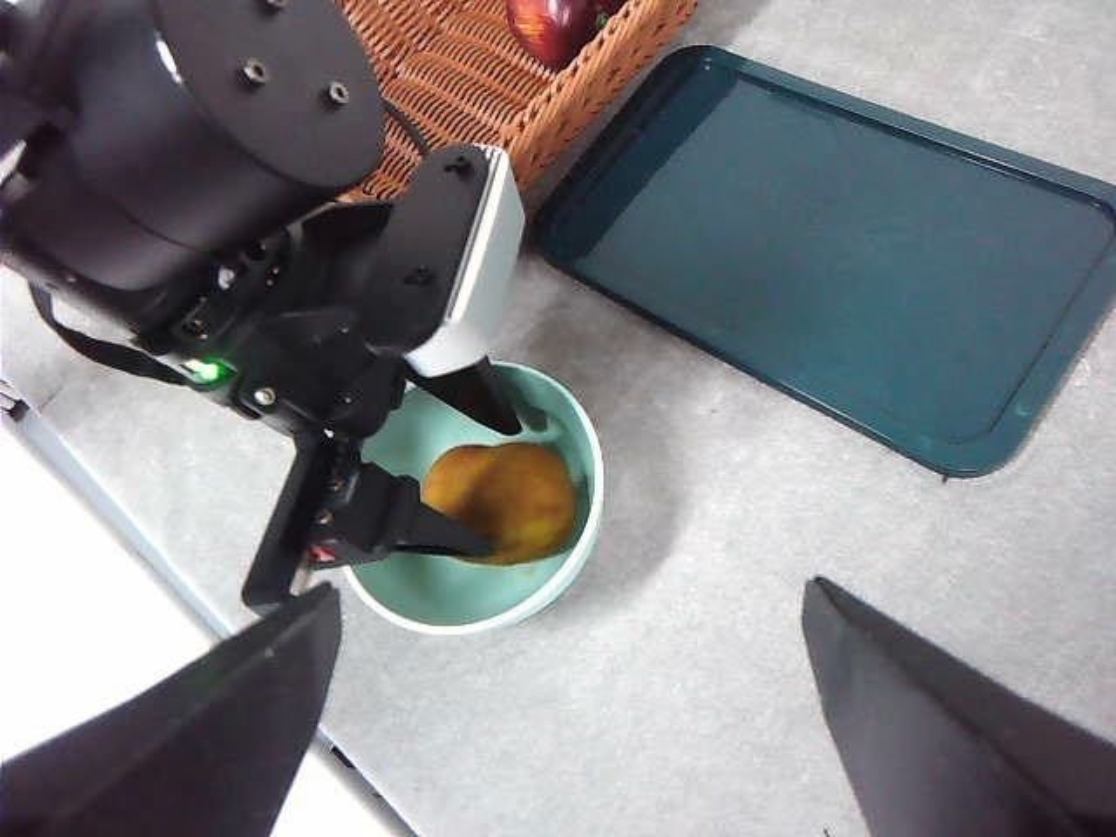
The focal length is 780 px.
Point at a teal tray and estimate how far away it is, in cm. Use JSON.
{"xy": [837, 246], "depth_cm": 39.2}
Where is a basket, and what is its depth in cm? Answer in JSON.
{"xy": [490, 79], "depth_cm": 49.0}
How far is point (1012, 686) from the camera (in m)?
0.300
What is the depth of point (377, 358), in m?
0.268
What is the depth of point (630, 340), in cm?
40.4
